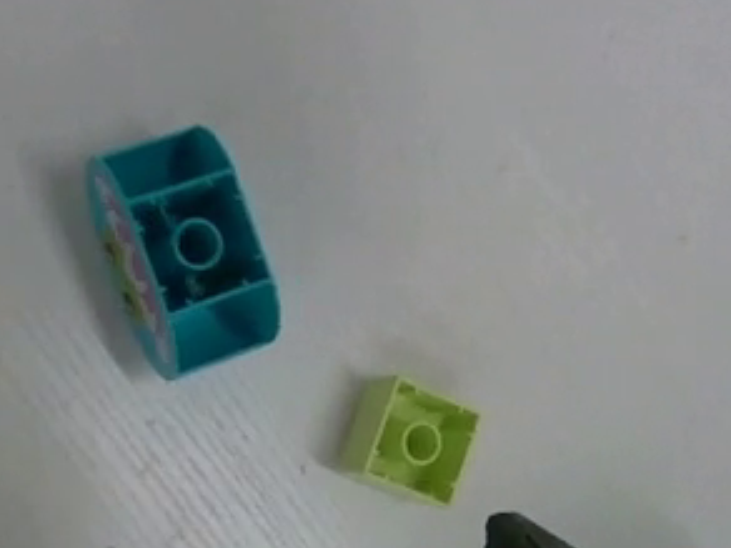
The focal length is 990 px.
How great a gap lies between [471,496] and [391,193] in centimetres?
10.2

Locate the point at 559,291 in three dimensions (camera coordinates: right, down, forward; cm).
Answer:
(6.6, 0.7, 35.0)

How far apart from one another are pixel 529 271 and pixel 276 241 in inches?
3.61

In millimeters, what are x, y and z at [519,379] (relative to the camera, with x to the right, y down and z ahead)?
(51, 36, 339)

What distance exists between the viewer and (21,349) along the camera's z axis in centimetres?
26.9

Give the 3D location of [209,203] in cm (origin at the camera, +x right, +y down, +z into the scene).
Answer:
(-4.1, -1.8, 26.0)

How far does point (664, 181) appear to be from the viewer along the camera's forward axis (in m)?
0.376

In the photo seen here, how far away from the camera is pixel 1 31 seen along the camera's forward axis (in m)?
0.280

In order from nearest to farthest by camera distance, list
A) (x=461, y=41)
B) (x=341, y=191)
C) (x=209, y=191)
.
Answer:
(x=209, y=191)
(x=341, y=191)
(x=461, y=41)

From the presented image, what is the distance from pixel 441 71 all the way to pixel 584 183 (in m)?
0.065

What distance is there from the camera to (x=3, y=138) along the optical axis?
27.6cm

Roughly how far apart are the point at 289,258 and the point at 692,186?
162 mm

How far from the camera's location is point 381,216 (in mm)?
324

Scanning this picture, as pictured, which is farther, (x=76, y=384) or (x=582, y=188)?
(x=582, y=188)

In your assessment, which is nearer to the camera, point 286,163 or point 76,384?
point 76,384

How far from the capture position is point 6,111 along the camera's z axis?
10.91 inches

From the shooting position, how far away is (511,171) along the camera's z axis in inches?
13.70

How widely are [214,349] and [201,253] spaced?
0.028m

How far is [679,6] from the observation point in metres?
0.389

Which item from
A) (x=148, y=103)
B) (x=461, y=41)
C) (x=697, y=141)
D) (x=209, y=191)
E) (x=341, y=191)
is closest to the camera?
(x=209, y=191)

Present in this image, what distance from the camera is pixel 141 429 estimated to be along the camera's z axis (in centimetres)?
28.1

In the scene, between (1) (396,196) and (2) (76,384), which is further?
(1) (396,196)

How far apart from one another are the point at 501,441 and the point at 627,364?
0.058m
